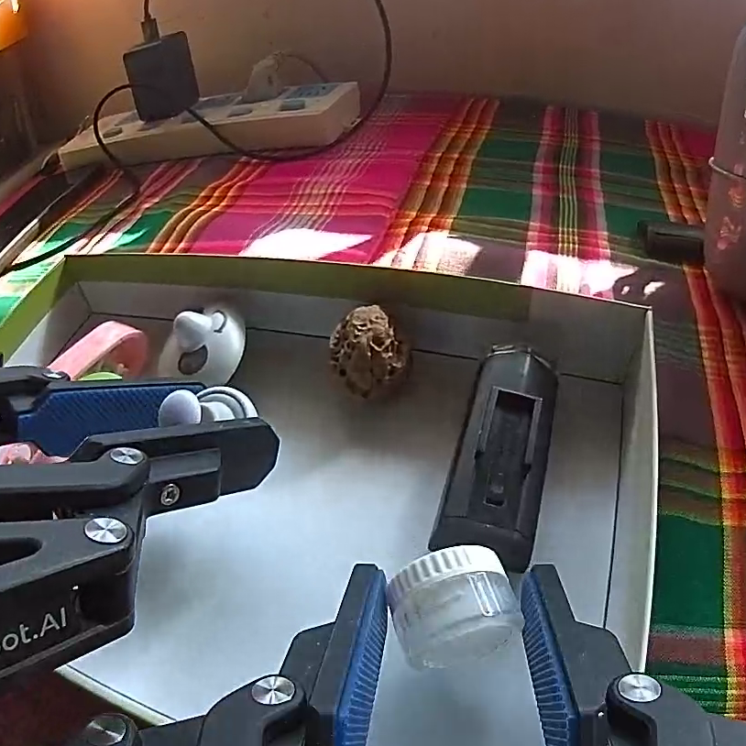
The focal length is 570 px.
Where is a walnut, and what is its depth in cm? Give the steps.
Position in the image: (367, 349)
Opposite edges: (344, 319), (394, 386)
Apparent size = sqrt((394 - 344)**2 + (386 - 319)**2) = 84 px
Real size ~ 2.6 cm
Depth = focal length * real size / apparent size = 570 * 2.6 / 84 = 17.6 cm
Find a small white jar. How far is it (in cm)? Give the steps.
Position in the image: (454, 605)
Opposite edges: (395, 628), (509, 584)
Apparent size = sqrt((509 - 395)**2 + (628 - 584)**2) = 122 px
Real size ~ 2.5 cm
Depth = focal length * real size / apparent size = 570 * 2.5 / 122 = 11.7 cm
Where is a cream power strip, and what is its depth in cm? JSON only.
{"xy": [301, 117], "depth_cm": 31.3}
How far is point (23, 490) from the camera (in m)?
0.074
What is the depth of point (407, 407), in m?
0.183
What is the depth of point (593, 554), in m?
0.150
